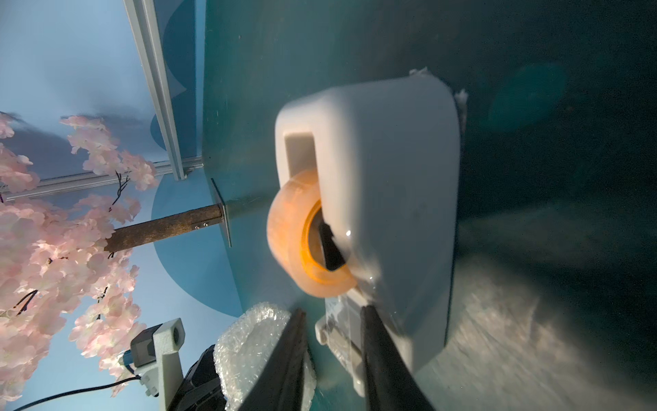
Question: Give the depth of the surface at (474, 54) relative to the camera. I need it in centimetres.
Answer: 7.4 cm.

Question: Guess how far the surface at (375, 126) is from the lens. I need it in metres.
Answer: 0.064 m.

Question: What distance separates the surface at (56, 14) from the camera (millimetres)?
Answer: 331 mm.

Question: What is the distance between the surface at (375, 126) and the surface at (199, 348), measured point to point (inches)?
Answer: 39.4 in.

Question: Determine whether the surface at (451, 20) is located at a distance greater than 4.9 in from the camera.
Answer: No.

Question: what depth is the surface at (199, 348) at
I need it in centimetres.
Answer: 80.2 cm.

